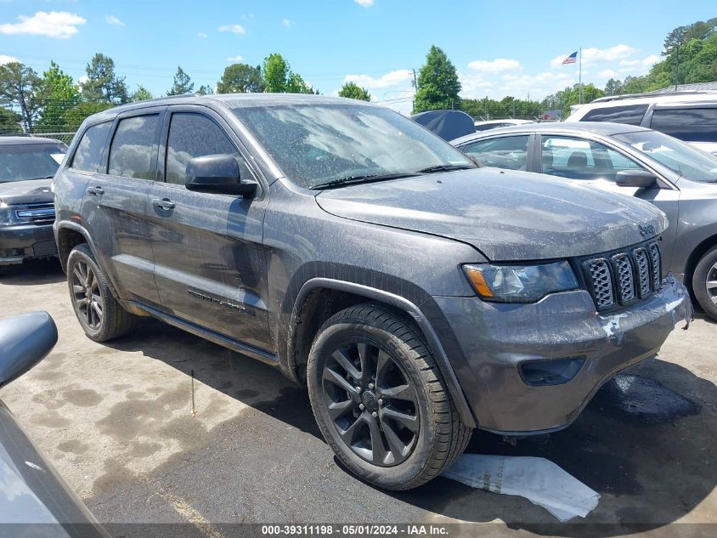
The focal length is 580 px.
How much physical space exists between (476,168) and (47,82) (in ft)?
268

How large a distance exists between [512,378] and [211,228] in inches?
74.8

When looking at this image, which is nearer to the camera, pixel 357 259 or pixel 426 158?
pixel 357 259

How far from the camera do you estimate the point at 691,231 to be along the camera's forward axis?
473 centimetres

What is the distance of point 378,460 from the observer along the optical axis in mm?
2728

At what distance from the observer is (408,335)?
2.48m

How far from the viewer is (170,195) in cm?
366

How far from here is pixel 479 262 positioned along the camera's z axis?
2310mm

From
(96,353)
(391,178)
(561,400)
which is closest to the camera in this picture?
(561,400)

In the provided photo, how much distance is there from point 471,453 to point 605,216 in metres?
1.37

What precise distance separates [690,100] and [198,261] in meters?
6.47

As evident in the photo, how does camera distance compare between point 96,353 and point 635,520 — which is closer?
point 635,520

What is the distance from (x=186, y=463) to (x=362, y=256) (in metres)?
1.51

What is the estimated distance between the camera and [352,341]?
2.69m

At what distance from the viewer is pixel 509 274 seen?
7.59ft

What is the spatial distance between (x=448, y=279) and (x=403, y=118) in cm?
223

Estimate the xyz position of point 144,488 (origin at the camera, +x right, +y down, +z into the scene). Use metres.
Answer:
(-1.06, 1.08, 2.88)

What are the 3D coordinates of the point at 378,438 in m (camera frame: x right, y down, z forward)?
(0.09, 0.79, 2.72)

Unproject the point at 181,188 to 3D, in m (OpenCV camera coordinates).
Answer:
(-1.10, -0.50, 3.64)

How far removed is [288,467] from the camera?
299 cm

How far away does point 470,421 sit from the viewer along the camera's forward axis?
95.7 inches

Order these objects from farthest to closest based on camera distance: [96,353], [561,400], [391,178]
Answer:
[96,353] → [391,178] → [561,400]
